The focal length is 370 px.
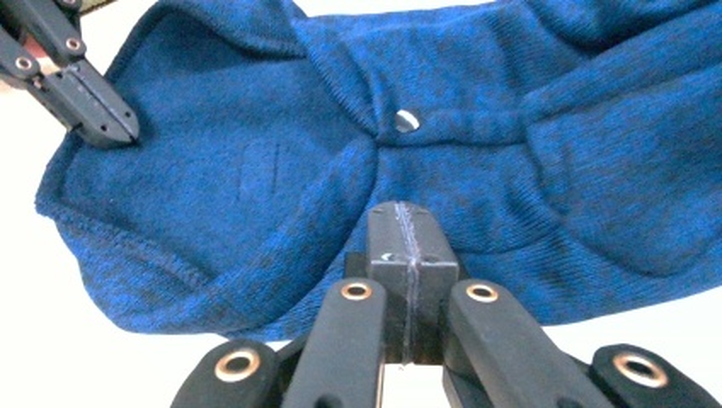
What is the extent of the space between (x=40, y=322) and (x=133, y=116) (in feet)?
0.331

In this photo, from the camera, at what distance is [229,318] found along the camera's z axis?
0.117 meters

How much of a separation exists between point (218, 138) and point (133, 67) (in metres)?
0.078

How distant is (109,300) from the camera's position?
0.464 ft

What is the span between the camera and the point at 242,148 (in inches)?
6.97

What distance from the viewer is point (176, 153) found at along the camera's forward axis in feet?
0.589

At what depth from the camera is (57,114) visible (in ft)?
0.554

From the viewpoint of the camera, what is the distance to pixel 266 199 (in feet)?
0.532

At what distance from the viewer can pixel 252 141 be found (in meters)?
0.178

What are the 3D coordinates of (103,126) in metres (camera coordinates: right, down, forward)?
(-0.121, -0.037, 0.173)

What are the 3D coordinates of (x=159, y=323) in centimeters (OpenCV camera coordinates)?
(-7.2, 4.3, 13.2)

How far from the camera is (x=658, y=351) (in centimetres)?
12.7

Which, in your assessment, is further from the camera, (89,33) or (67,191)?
(89,33)

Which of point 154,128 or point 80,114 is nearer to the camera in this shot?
point 80,114

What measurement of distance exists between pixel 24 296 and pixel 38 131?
10.8 cm

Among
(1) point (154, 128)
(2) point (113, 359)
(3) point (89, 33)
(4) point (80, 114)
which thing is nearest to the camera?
(2) point (113, 359)

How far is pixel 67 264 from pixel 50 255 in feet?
0.039
